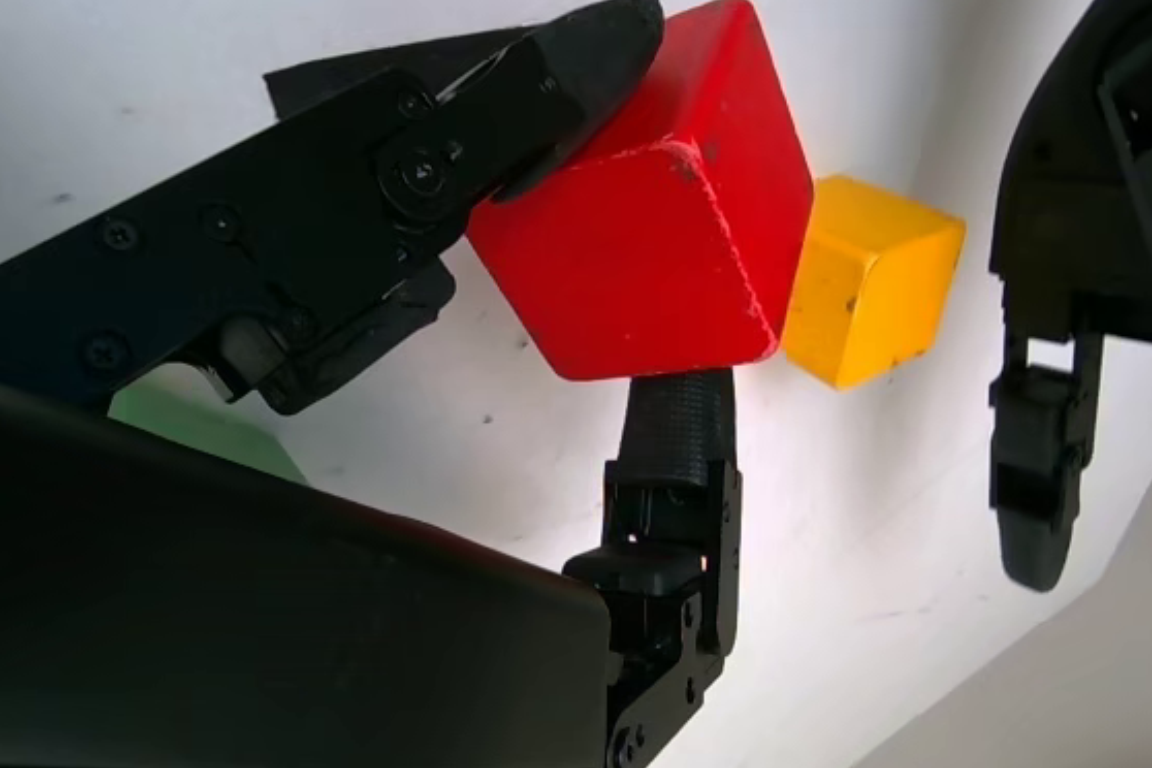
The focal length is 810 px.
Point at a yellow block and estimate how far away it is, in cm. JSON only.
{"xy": [868, 279], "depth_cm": 23.2}
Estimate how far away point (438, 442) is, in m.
0.243
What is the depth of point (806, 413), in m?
0.351
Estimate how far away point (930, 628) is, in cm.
60.8
